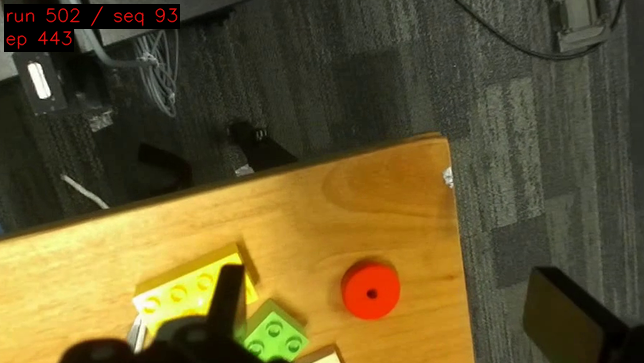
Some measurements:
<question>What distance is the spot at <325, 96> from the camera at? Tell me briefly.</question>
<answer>1.20 m.</answer>
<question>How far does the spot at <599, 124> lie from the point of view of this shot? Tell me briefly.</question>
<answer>Estimated at 1.36 m.</answer>
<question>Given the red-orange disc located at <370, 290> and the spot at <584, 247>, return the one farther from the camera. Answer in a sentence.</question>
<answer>The spot at <584, 247> is further away.</answer>
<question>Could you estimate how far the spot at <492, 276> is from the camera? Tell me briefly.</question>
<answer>1.38 m, roughly.</answer>
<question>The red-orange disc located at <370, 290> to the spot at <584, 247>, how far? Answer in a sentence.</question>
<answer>The distance is about 1.29 m.</answer>
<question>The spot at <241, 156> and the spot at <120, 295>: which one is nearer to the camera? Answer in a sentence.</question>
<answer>Pretty sure it's the spot at <120, 295>.</answer>
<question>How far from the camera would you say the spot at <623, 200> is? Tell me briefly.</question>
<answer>Somewhere near 1.42 m.</answer>
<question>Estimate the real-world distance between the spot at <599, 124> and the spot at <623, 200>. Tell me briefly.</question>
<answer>Roughly 0.22 m in a straight line.</answer>
